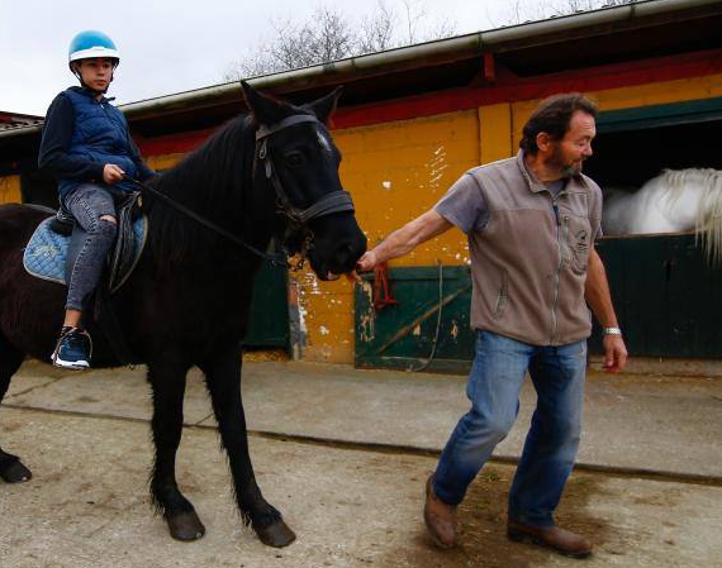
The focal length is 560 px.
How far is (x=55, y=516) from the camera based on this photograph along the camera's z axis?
288 cm

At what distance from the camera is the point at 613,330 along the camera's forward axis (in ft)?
8.10

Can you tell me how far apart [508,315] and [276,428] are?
261 centimetres

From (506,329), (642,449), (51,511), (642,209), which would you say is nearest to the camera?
(506,329)

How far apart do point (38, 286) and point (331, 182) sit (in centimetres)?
175

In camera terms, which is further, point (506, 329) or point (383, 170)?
point (383, 170)

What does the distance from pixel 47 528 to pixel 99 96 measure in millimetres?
2216

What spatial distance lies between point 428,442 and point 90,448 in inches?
92.2

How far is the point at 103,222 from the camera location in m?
2.58

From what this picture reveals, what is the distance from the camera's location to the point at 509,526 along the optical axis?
2.60 meters

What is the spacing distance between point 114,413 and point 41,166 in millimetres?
2699

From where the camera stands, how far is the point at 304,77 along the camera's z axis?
232 inches

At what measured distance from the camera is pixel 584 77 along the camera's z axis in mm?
5521

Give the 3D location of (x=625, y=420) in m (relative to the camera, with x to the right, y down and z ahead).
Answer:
(2.00, 1.03, 4.28)

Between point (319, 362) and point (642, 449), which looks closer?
point (642, 449)

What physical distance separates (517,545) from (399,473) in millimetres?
981

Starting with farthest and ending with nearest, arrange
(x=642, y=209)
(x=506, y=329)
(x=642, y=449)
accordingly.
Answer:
(x=642, y=209)
(x=642, y=449)
(x=506, y=329)

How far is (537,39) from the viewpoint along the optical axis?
5.05 m

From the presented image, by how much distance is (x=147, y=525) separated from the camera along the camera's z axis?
277 centimetres

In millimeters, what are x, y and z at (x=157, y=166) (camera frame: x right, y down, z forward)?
(-2790, -1620, 7630)

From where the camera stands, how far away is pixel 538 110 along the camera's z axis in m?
2.28

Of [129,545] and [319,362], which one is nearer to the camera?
[129,545]

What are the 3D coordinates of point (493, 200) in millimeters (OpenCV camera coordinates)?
(530, -337, 2246)
